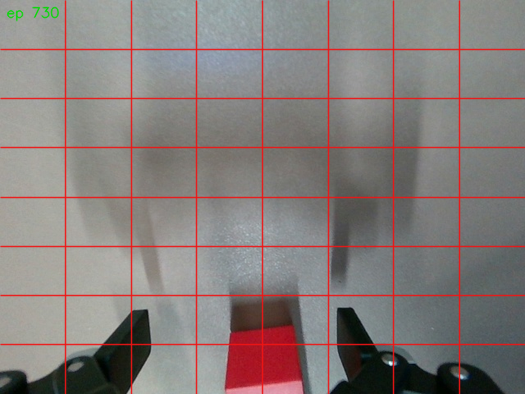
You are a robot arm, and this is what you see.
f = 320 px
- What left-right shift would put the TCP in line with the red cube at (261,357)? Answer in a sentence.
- It comes to 0.009 m right.
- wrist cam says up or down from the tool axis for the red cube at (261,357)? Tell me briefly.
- Down, as the camera sees it.
